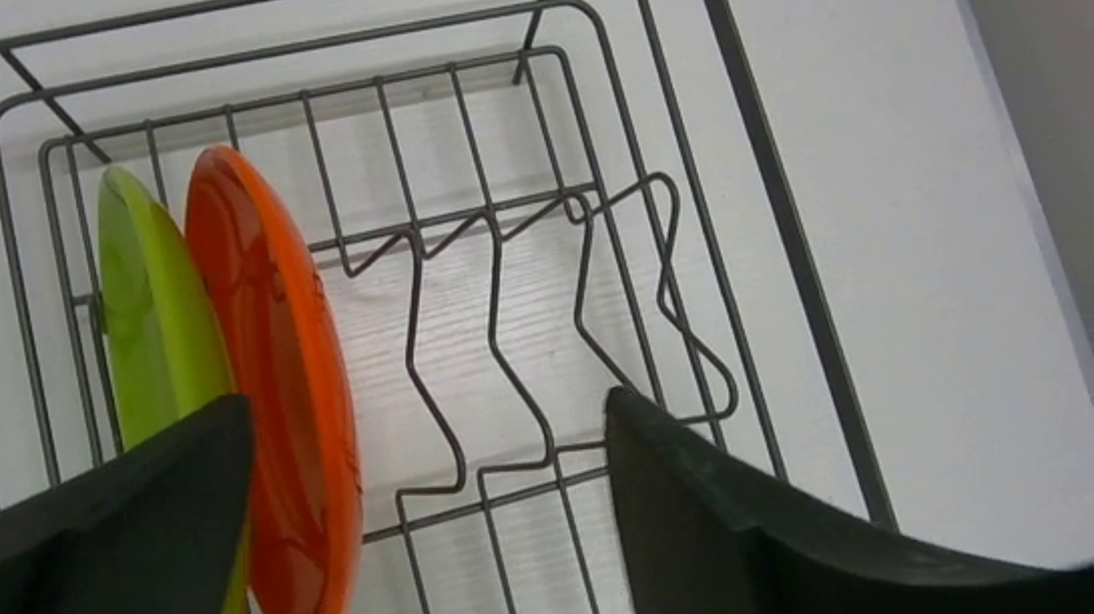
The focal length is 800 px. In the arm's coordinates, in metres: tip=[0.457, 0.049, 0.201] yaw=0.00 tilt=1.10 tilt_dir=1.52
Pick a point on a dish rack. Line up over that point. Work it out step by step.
Dish rack: at (466, 113)
Spot straight below the gripper: (401, 447)
Gap right in the image ≈ 0.027 m
Gap up in the image ≈ 0.140 m
Image right, in the arm's axes = (cos(yaw), sin(yaw)) = (cos(0.00), sin(0.00)) = (1.000, 0.000)
Image up, in the arm's axes = (-sin(yaw), cos(yaw)) = (0.000, 1.000)
Move = gap right × image right + gap up × image up = 0.027 × (1.000, 0.000) + 0.140 × (0.000, 1.000) = (0.027, 0.140) m
Goal = tip + move = (0.457, 0.049) + (0.027, 0.140) = (0.484, 0.189) m
Distance to move = √(0.027² + 0.140²) = 0.143 m
Lined up to begin with (within 0.02 m)? 0.143 ≥ 0.02, so no
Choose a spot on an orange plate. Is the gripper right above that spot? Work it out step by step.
Orange plate: at (247, 249)
Spot straight below the gripper: (401, 447)
Gap right in the image ≈ -0.042 m
Gap up in the image ≈ 0.044 m
Image right, in the arm's axes = (cos(yaw), sin(yaw)) = (cos(0.00), sin(0.00)) = (1.000, 0.000)
Image up, in the arm's axes = (-sin(yaw), cos(yaw)) = (0.000, 1.000)
Move = gap right × image right + gap up × image up = -0.042 × (1.000, 0.000) + 0.044 × (0.000, 1.000) = (-0.042, 0.044) m
Goal = tip + move = (0.457, 0.049) + (-0.042, 0.044) = (0.415, 0.093) m
Distance to move = √((-0.042)² + 0.044²) = 0.061 m
Lined up (within 0.02 m)? 0.061 ≥ 0.02, so no
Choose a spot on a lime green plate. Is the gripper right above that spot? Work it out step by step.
Lime green plate: at (167, 358)
Spot straight below the gripper: (401, 447)
Gap right in the image ≈ -0.056 m
Gap up in the image ≈ 0.014 m
Image right, in the arm's axes = (cos(yaw), sin(yaw)) = (cos(0.00), sin(0.00)) = (1.000, 0.000)
Image up, in the arm's axes = (-sin(yaw), cos(yaw)) = (0.000, 1.000)
Move = gap right × image right + gap up × image up = -0.056 × (1.000, 0.000) + 0.014 × (0.000, 1.000) = (-0.056, 0.014) m
Goal = tip + move = (0.457, 0.049) + (-0.056, 0.014) = (0.401, 0.063) m
Distance to move = √((-0.056)² + 0.014²) = 0.058 m
Lined up (within 0.02 m)? 0.058 ≥ 0.02, so no
